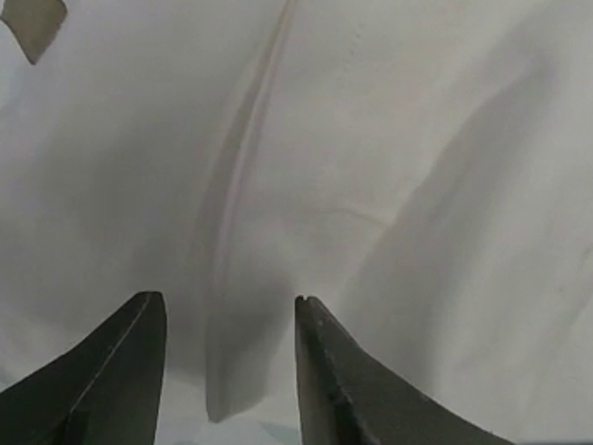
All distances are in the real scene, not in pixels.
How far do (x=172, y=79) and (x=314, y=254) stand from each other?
0.053m

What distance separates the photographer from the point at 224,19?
0.459 feet

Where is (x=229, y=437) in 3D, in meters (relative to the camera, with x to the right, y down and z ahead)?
(-0.019, 0.061, 0.191)

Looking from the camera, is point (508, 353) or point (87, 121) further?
point (508, 353)

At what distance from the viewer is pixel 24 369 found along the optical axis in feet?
0.572

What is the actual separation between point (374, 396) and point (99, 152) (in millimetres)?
88

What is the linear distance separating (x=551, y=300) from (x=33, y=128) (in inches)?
5.07

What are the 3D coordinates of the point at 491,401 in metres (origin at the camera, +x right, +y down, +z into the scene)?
(0.050, 0.046, 0.175)

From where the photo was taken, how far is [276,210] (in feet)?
0.512

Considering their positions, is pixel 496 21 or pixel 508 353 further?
pixel 508 353

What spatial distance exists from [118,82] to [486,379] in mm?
115

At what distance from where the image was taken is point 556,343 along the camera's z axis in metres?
0.175

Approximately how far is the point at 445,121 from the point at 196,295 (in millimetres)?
73

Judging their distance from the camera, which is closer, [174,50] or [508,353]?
[174,50]

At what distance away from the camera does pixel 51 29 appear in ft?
0.466

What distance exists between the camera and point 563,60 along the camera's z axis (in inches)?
5.80

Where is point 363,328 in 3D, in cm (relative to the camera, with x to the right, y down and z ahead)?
(1.7, 2.6, 16.9)

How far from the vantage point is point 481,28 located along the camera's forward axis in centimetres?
14.7

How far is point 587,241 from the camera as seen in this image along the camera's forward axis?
0.533ft

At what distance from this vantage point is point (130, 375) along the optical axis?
0.107 meters
